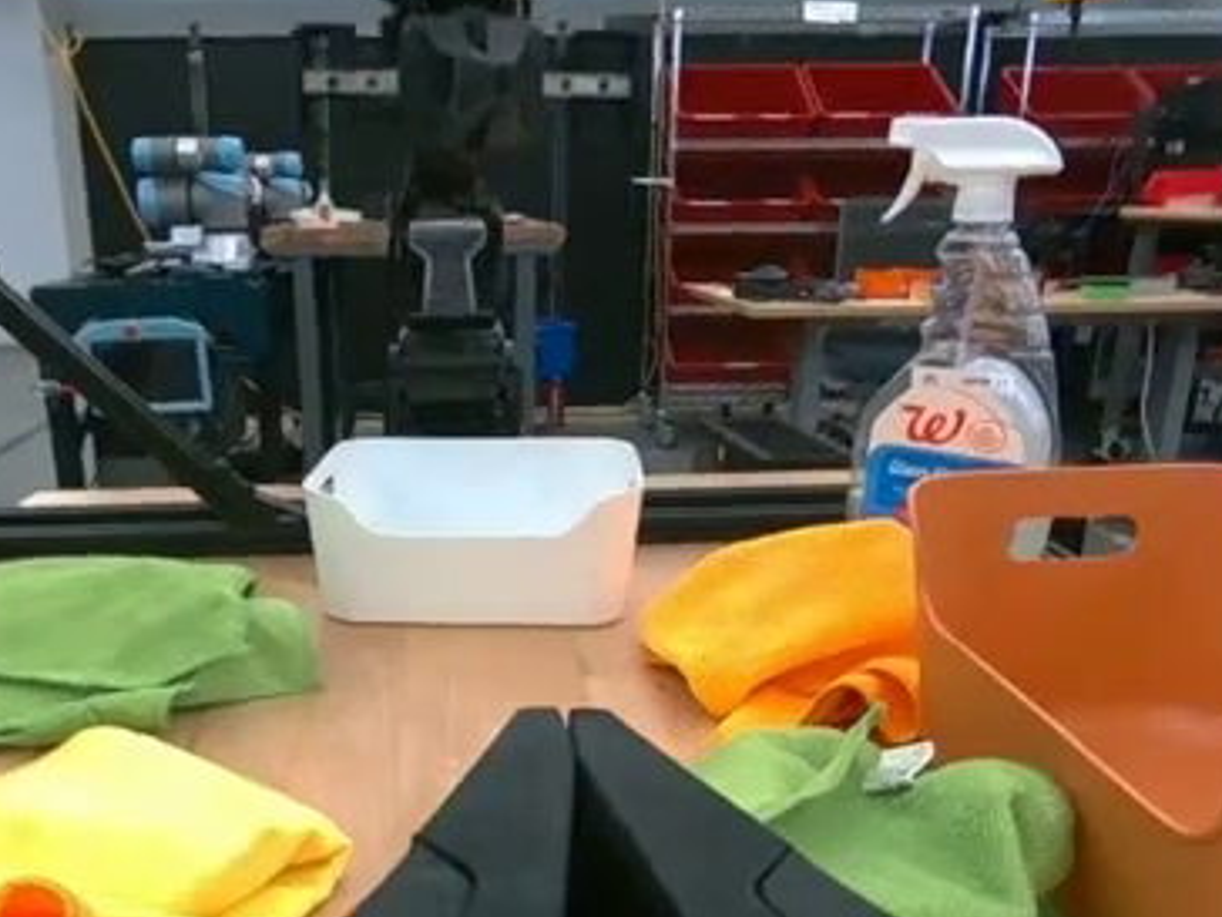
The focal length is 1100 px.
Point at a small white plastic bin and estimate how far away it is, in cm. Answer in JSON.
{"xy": [505, 549], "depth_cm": 58.5}
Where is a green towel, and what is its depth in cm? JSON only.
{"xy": [109, 639], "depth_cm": 54.8}
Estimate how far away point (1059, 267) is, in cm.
352.8
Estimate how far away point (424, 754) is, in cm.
48.6
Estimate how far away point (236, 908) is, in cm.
37.0
